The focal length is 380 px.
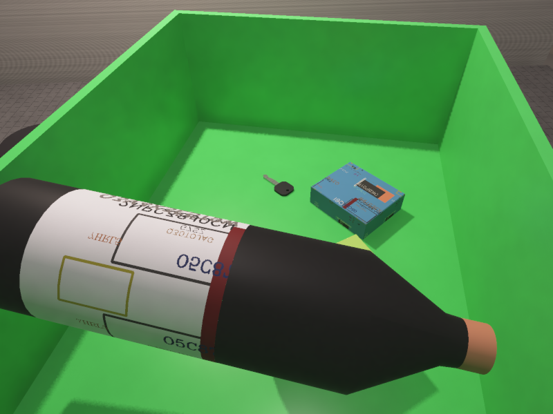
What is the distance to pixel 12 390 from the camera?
304 mm

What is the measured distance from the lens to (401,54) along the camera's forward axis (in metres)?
0.484

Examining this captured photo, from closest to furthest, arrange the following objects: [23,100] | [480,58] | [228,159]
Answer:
[480,58]
[228,159]
[23,100]

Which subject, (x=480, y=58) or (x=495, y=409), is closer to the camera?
(x=495, y=409)

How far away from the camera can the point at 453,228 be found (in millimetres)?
441

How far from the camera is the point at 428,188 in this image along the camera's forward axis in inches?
19.46

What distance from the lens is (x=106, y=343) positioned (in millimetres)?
349

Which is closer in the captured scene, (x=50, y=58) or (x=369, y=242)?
(x=369, y=242)

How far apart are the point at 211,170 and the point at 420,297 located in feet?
1.217

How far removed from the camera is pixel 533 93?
0.674m

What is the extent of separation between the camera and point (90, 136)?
0.358m

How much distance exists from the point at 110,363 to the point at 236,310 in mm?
207

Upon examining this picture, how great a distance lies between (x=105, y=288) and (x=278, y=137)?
1.378 feet

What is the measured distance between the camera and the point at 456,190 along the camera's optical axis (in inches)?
17.67

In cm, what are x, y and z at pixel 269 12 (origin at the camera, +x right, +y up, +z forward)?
(-1.3, 35.8, 68.8)

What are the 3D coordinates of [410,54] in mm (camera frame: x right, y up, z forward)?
(172, 197, 482)

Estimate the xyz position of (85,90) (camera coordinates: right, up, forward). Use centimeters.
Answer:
(-17.9, 10.9, 35.2)

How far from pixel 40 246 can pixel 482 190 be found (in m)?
0.373

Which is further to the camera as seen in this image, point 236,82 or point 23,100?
point 23,100

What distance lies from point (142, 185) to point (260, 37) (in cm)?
25.1

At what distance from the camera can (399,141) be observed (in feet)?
1.871

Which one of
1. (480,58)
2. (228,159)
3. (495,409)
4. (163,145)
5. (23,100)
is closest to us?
(495,409)

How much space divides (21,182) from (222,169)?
0.306 meters
